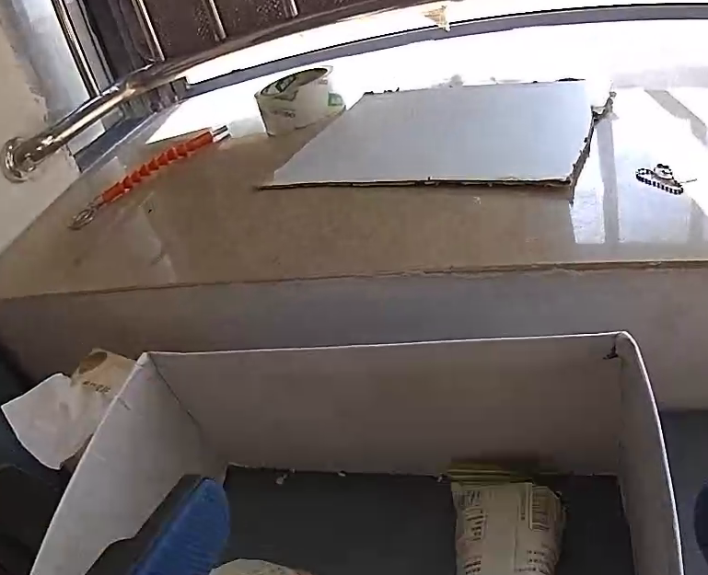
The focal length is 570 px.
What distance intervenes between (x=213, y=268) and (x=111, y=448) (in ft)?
0.513

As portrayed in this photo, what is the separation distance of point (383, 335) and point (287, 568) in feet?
0.512

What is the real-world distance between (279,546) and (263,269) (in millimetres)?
185

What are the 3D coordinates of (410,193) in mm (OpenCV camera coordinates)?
(40, -68, 407)

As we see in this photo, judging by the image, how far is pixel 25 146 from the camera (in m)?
0.701

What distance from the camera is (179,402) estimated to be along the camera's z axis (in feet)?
1.197

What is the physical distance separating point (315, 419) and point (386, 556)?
0.304 feet

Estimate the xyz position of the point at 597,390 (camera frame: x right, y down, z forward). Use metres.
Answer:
(0.120, 0.051, 0.258)

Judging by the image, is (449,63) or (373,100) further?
(449,63)

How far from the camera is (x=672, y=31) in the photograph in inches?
22.76

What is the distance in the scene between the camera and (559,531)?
0.835 feet

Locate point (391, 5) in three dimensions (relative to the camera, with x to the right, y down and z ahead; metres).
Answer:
(0.035, -0.355, 0.653)

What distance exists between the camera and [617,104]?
43.5 centimetres

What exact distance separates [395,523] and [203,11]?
74.3 centimetres

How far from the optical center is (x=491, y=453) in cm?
31.1

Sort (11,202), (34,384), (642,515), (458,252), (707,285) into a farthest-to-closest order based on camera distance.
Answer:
(11,202) → (34,384) → (458,252) → (707,285) → (642,515)

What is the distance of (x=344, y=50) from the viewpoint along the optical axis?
814mm

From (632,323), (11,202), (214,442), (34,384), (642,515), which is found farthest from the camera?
(11,202)

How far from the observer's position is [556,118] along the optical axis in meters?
0.429

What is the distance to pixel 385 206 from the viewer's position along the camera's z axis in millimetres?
402

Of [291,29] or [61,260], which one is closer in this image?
[61,260]

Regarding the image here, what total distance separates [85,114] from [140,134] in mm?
121

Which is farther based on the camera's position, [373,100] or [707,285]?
[373,100]
